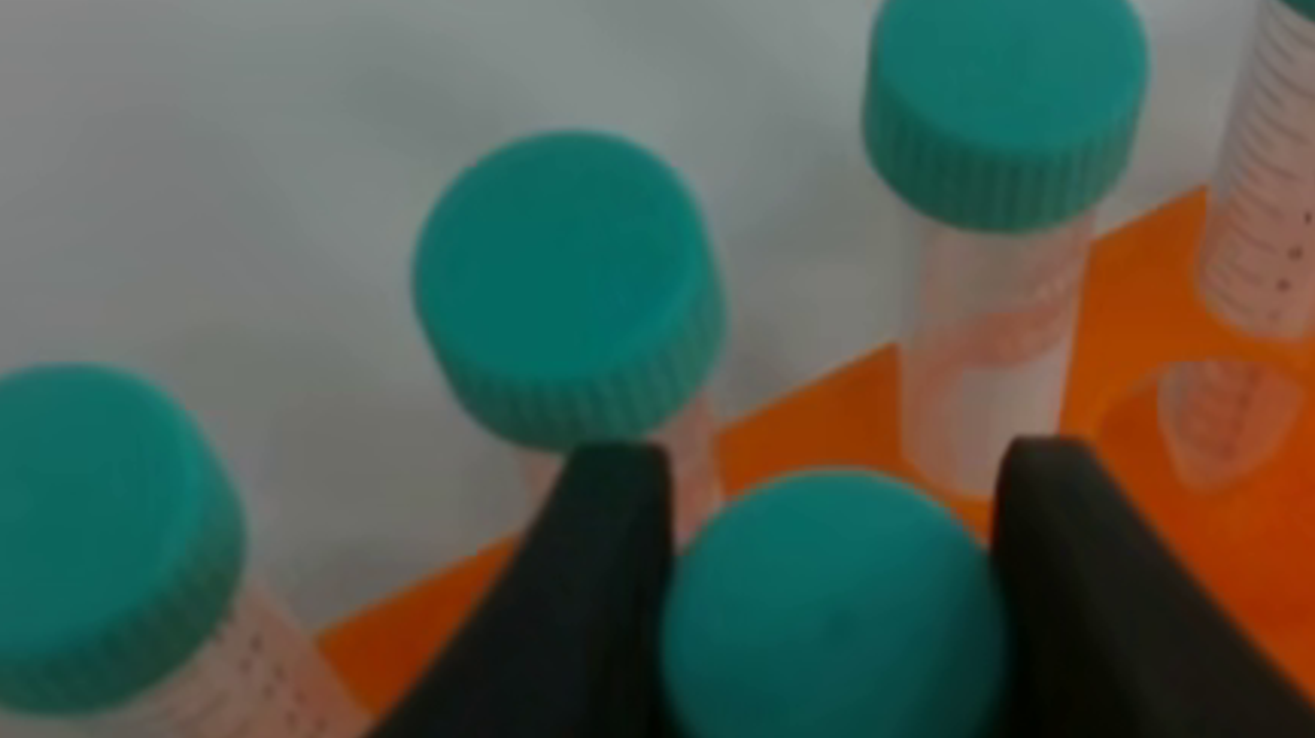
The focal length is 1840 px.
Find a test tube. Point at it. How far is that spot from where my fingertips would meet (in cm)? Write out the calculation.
Where the fingertips would meet: at (835, 578), depth: about 12.4 cm
Test tube: at (830, 660), depth: about 10.3 cm
Forward = object depth - fingertip depth = 10.3 - 12.4 = -2.1 cm
Right of the fingertips: about -0.1 cm
Down from the fingertips: about -0.1 cm
Straight-line distance = sqrt(forward^2 + right^2 + down^2) = sqrt((-2.1)^2 + (-0.1)^2 + (-0.1)^2) = 2.1 cm
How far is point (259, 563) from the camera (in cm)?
24.0
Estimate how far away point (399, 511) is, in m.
0.243
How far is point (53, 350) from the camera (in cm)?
25.7
